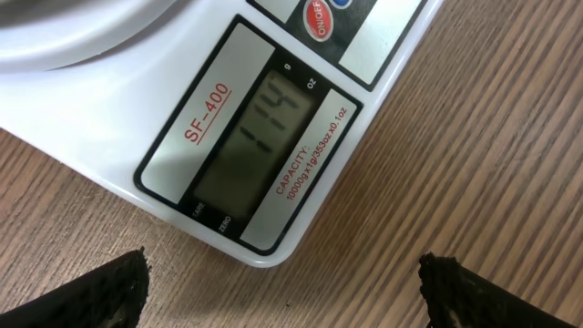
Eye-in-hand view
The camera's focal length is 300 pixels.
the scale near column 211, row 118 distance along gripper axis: 2.7 centimetres
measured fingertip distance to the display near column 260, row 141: 4.4 centimetres
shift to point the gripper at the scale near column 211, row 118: left: 2.7 centimetres and up: 4.2 centimetres
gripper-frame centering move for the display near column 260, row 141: left: 1.1 centimetres and up: 3.3 centimetres
